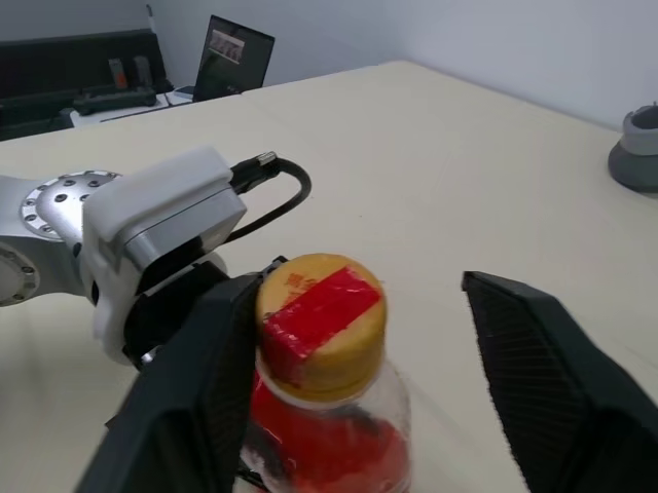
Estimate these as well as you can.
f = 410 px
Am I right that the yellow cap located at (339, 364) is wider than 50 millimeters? No
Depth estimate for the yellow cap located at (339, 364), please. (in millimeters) 80 millimeters
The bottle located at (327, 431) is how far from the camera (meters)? 0.11 meters
